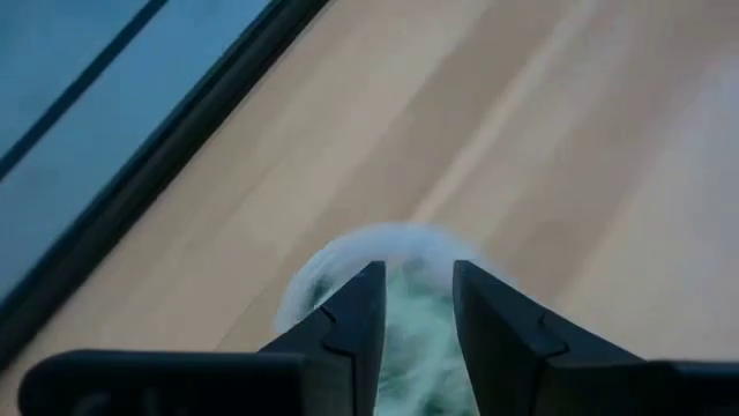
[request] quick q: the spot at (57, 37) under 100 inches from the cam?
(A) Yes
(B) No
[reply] A
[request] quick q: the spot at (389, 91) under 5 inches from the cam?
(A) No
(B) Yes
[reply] A
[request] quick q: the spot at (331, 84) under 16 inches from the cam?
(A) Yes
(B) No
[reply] A
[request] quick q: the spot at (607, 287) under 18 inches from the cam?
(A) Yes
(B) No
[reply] A
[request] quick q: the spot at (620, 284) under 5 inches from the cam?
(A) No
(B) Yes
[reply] A
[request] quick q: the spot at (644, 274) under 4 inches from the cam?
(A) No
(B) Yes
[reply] A
